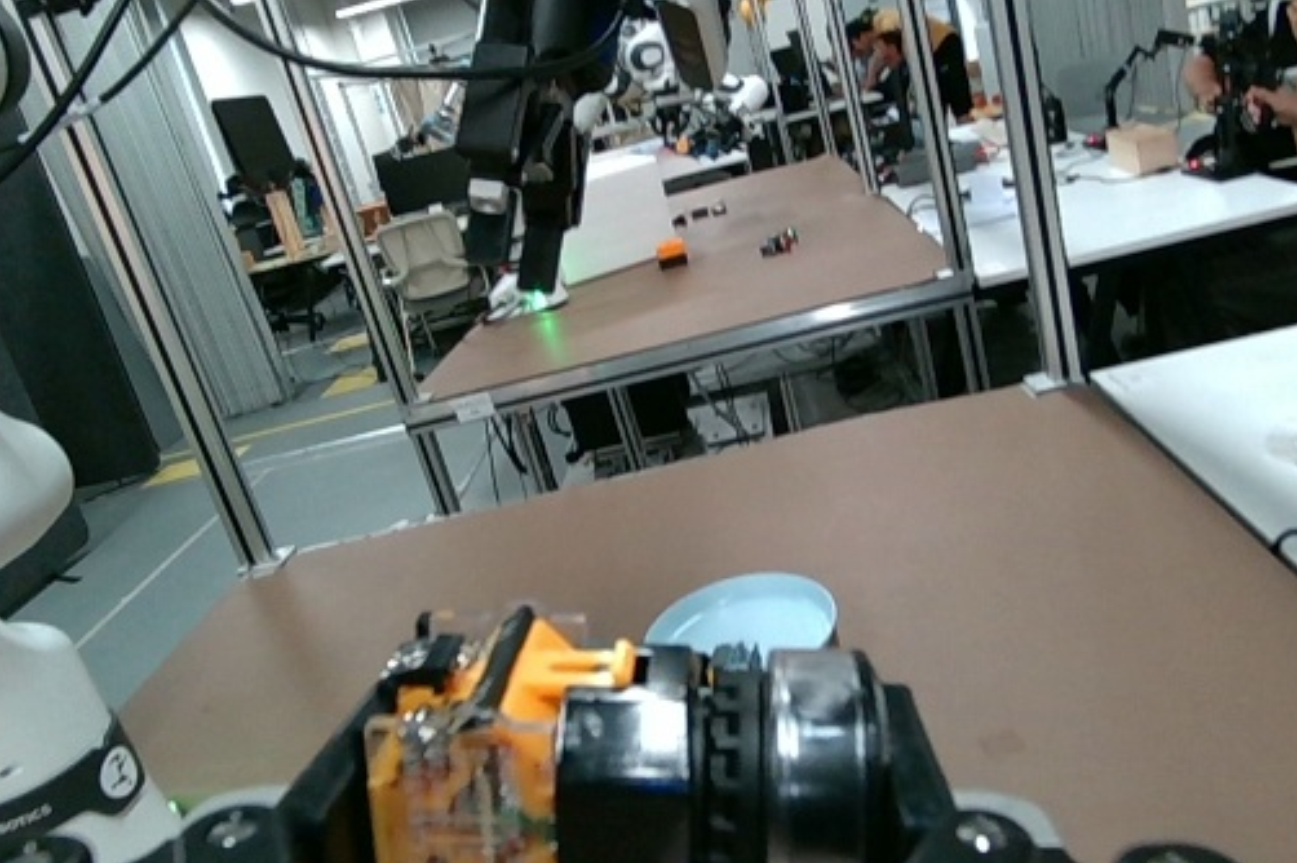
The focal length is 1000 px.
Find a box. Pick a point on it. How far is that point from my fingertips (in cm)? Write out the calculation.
Where the fingertips would meet: at (648, 729), depth ≈ 16.4 cm
Box: at (1140, 148), depth ≈ 251.2 cm
Forward = object depth - fingertip depth = 251.2 - 16.4 = 234.8 cm
Right of the fingertips ≈ 108.6 cm
Down from the fingertips ≈ -60.8 cm
Total distance = √(forward² + right² + down²) = √(234.8² + 108.6² + (-60.8)²) = 265.7 cm
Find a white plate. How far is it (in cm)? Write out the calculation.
Position in the image: (763, 608)
Edges: (662, 613), (835, 613)
Apparent span = 835 - 662 = 173 px
Physical span ≈ 16.9 cm
Distance = focal length × physical span / apparent span = 1000 × 16.9 / 173 = 97.7 cm
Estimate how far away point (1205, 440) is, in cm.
109.5
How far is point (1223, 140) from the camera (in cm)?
233.2
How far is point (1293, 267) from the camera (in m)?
2.054
